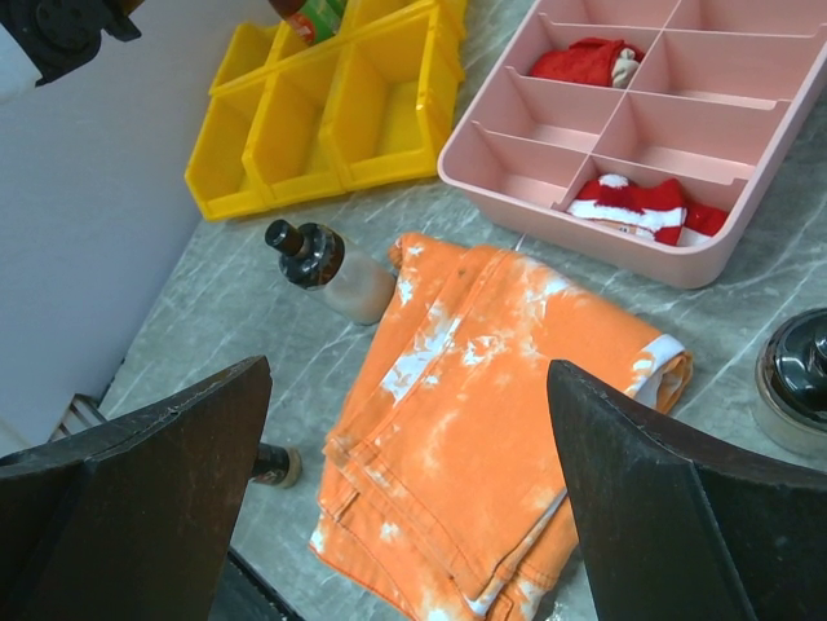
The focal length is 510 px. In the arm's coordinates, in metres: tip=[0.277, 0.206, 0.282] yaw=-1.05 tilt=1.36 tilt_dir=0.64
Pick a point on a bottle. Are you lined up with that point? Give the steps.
Bottle: pixel (319, 261)
Going straight down, the gripper lands at: (608, 480)
Error right in the picture ≈ -0.189 m
Error up in the picture ≈ 0.175 m
Picture right, in the arm's axes = (cos(yaw), sin(yaw)) = (cos(-1.05), sin(-1.05)) = (0.498, -0.867)
Picture up, in the arm's axes = (-sin(yaw), cos(yaw)) = (0.867, 0.498)
Move = error right · picture right + error up · picture up = -0.189 · (0.498, -0.867) + 0.175 · (0.867, 0.498) = (0.058, 0.251) m
New position = tip + move = (0.277, 0.206) + (0.058, 0.251) = (0.335, 0.457) m
Distance to move = √(0.058² + 0.251²) = 0.258 m
Lined up (within 0.02 m)? 0.258 ≥ 0.02, so no
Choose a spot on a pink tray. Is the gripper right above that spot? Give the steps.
Pink tray: pixel (730, 78)
Going straight down, the gripper lands at: (608, 480)
Error right in the picture ≈ 0.145 m
Error up in the picture ≈ 0.290 m
Picture right, in the arm's axes = (cos(yaw), sin(yaw)) = (cos(-1.05), sin(-1.05)) = (0.498, -0.867)
Picture up, in the arm's axes = (-sin(yaw), cos(yaw)) = (0.867, 0.498)
Move = error right · picture right + error up · picture up = 0.145 · (0.498, -0.867) + 0.290 · (0.867, 0.498) = (0.324, 0.019) m
New position = tip + move = (0.277, 0.206) + (0.324, 0.019) = (0.601, 0.225) m
Distance to move = √(0.324² + 0.019²) = 0.325 m
Lined up (within 0.02 m)? 0.325 ≥ 0.02, so no
